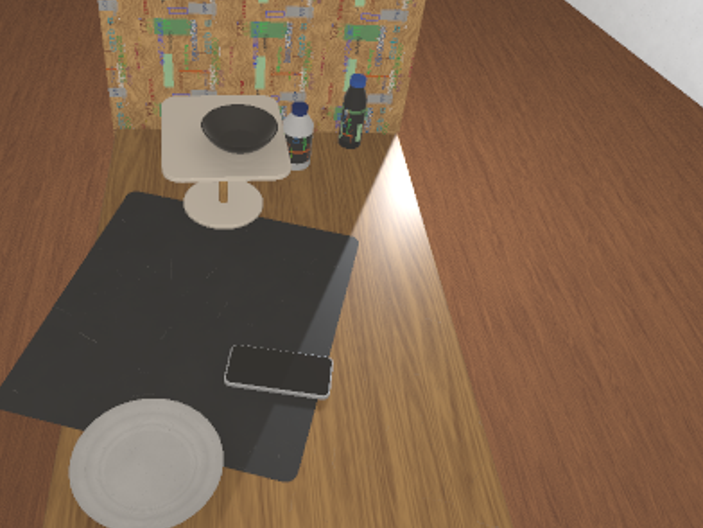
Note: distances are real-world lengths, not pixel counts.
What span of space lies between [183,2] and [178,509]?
86.4cm

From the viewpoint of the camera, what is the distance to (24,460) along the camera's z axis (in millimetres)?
1543

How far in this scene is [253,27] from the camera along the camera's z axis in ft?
4.34

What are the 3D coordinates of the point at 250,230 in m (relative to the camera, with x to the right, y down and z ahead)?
(-0.171, -0.056, 1.230)

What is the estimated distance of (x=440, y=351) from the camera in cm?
109.1

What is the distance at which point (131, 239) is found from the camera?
3.867ft

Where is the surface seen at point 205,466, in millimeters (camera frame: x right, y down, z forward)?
(-180, 248, 891)

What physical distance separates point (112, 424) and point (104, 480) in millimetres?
74

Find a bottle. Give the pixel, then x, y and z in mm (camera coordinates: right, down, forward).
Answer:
(298, 135), at (-95, -229, 1313)

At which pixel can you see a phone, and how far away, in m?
(278,372), 1.013 m

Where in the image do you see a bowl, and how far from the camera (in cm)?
[239, 128], 117.8 cm

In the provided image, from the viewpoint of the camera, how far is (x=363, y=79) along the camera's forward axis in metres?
1.35

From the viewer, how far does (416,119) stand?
271.7 centimetres

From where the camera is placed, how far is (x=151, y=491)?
34.07 inches

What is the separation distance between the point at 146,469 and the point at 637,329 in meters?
1.57

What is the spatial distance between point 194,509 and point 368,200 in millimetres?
663

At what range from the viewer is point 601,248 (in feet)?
7.56
